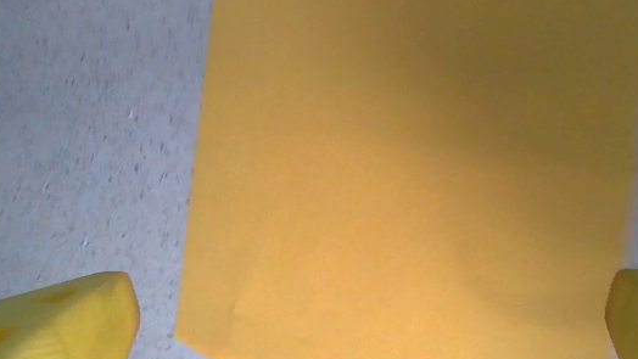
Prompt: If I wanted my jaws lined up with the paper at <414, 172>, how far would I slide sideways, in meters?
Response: 0.017 m to the right

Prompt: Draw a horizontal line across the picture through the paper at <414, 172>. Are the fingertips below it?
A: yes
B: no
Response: A

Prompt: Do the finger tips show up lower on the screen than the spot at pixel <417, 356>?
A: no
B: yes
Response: A

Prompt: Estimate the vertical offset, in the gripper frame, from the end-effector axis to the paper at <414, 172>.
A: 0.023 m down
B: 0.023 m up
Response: A

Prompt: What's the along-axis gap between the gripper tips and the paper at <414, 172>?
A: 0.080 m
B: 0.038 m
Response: A

